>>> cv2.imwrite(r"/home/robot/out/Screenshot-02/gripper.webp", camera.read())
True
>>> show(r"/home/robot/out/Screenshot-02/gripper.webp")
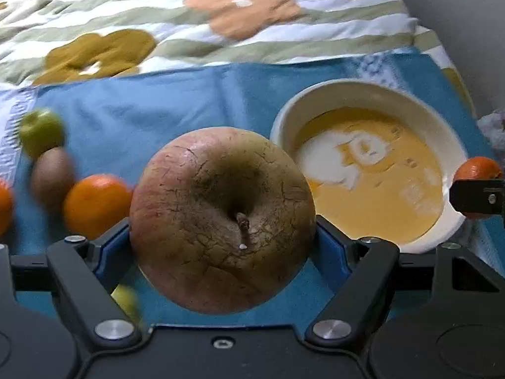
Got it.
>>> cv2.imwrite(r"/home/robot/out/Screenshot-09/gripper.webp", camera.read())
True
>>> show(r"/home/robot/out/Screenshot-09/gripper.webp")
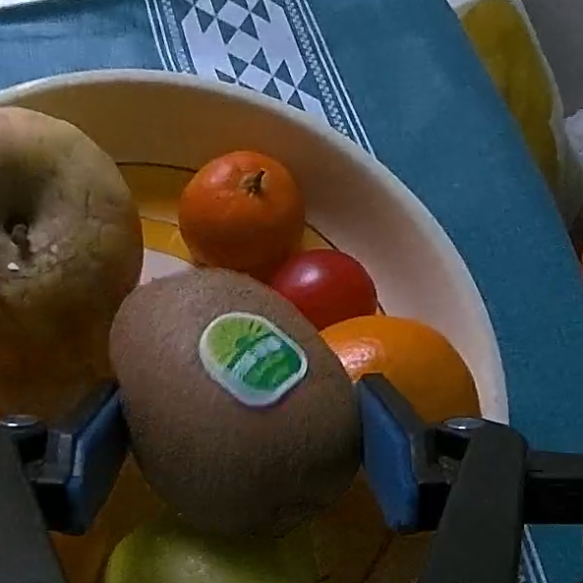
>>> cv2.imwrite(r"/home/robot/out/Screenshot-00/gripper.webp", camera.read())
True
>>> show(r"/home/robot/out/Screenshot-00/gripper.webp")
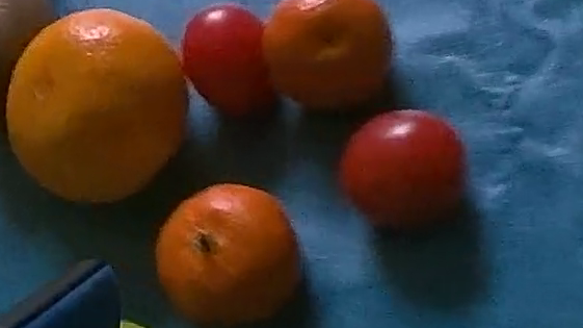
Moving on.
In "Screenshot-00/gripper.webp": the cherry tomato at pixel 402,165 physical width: 3 centimetres
